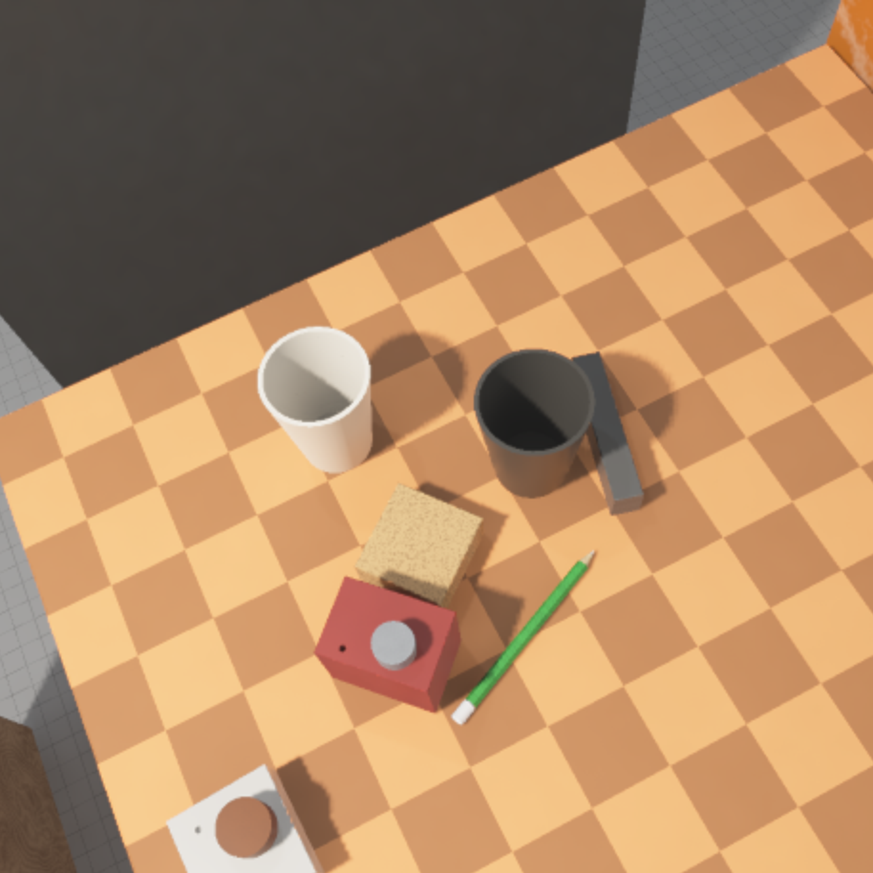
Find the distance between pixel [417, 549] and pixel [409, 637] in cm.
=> 9.1
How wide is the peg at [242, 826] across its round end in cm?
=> 3.3
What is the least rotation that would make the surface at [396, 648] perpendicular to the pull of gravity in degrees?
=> 1
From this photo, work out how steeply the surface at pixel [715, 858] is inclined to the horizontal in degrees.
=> 0
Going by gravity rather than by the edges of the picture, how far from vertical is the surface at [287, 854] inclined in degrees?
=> 90
